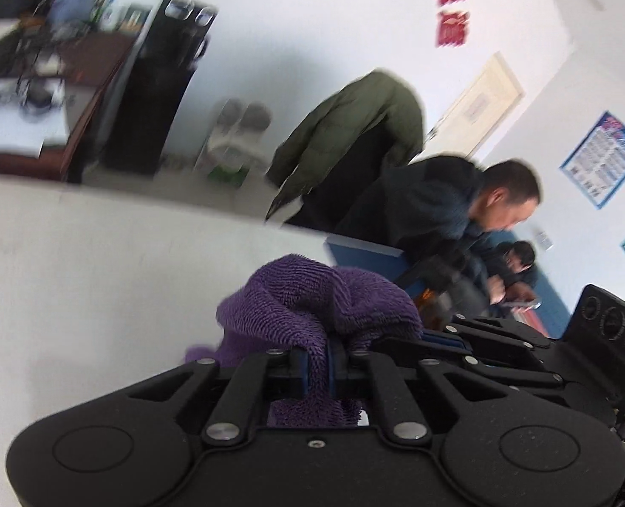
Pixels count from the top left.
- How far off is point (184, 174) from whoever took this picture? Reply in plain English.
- Seen from the camera, point (184, 174) lies at a depth of 1.75m.
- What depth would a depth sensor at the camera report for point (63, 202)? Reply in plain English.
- The scene depth at point (63, 202) is 0.32m.
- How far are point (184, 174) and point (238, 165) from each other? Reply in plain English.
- Taking depth into account, point (184, 174) and point (238, 165) are 0.33m apart.
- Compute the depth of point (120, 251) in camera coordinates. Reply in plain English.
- From the look of it, point (120, 251) is 0.34m from the camera.
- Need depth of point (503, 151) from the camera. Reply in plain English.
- The distance from the camera to point (503, 151) comes out to 2.56m.
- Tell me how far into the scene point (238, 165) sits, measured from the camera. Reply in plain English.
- Measured from the camera, point (238, 165) is 1.78m away.
